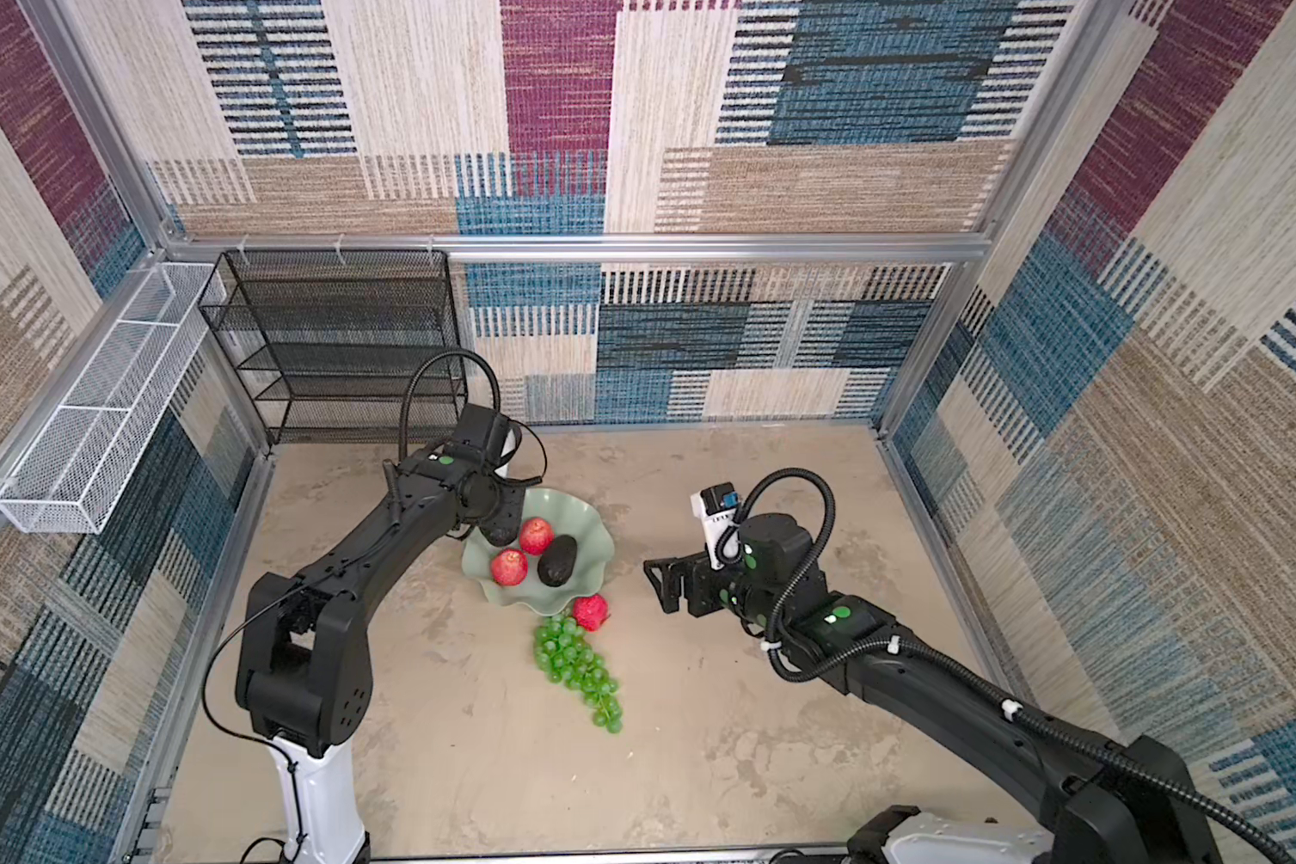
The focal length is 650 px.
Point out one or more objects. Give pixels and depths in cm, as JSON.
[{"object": "dark avocado near grapes", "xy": [555, 564], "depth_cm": 98.9}, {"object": "green fake grape bunch", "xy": [562, 649], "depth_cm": 90.3}, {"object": "small red fake peach", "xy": [591, 612], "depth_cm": 93.7}, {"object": "green wavy fruit bowl", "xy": [568, 515], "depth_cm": 104.7}, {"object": "white wire mesh basket", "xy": [69, 481], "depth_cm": 71.2}, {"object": "black wire mesh shelf", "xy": [329, 345], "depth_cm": 112.6}]
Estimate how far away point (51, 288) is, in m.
0.754
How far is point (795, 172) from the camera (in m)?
0.903
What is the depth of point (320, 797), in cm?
57.3
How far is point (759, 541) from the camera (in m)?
0.632
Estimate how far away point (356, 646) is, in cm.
51.6
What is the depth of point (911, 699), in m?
0.538
